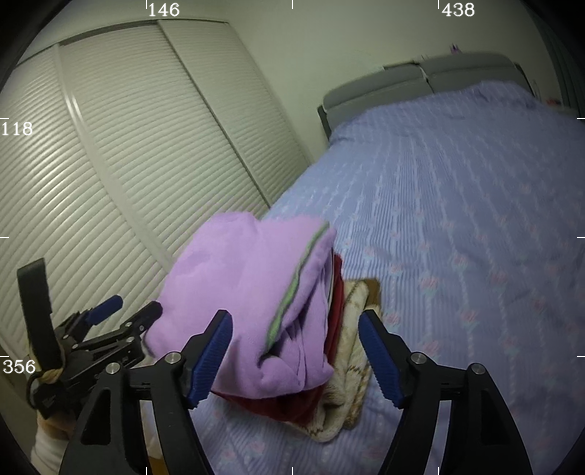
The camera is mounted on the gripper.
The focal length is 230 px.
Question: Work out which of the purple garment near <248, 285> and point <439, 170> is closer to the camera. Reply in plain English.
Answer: Should be the purple garment near <248, 285>.

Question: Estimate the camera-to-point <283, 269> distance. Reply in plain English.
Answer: I'd say 15.7 centimetres.

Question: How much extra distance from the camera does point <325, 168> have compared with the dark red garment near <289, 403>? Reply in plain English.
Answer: About 80.3 centimetres further away.

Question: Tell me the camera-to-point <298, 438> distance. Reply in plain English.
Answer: 19.1 centimetres.

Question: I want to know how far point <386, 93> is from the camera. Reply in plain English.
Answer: Estimated at 126.0 centimetres.

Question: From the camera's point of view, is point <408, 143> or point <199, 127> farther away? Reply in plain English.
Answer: Point <199, 127>.

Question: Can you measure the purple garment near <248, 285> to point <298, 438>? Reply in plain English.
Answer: That's roughly 19.5 centimetres.

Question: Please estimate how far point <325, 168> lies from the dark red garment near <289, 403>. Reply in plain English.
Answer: They're about 94.2 centimetres apart.

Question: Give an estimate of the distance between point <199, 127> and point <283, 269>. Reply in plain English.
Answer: Around 146.8 centimetres, point to point.

